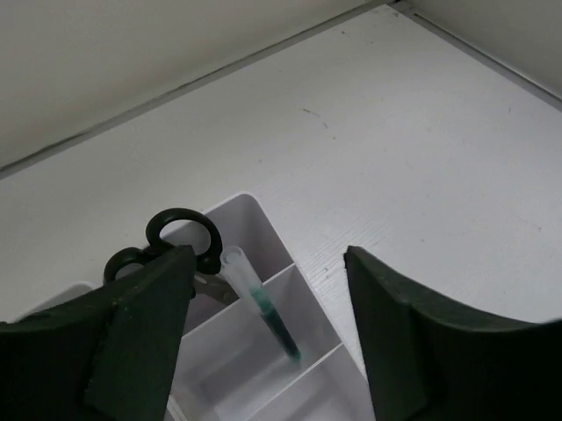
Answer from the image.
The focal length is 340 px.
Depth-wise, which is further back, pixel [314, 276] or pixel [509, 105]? pixel [509, 105]
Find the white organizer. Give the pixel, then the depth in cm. [256, 217], 20.9 cm
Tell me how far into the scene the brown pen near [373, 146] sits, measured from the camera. brown pen not found
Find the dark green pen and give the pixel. [264, 307]
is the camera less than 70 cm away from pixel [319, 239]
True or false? true
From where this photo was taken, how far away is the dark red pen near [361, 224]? no dark red pen in this image
